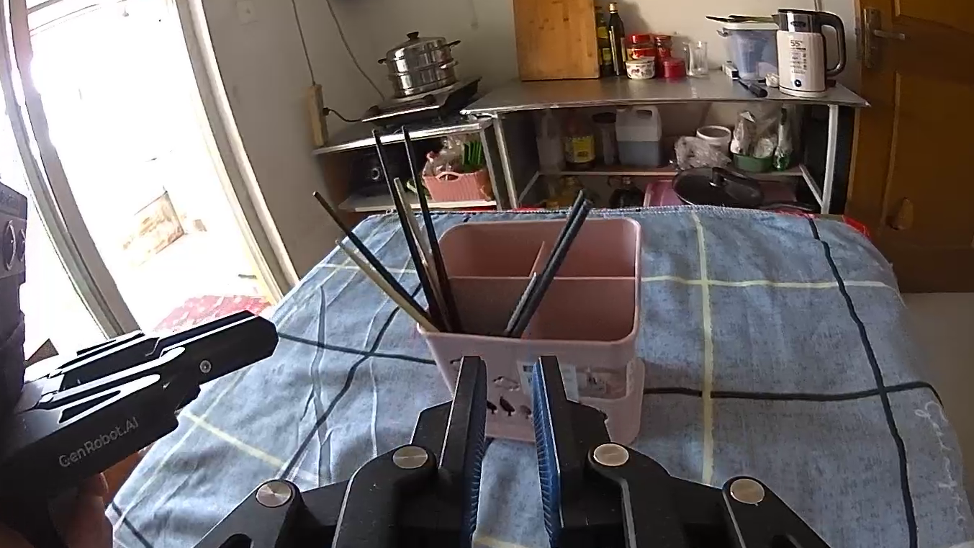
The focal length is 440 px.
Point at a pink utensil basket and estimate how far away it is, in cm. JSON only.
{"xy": [586, 320], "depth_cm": 29.8}
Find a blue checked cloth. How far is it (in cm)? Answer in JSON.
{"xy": [774, 336], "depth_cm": 34.8}
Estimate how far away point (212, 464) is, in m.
0.34
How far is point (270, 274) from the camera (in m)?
1.53
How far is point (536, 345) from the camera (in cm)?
26.7
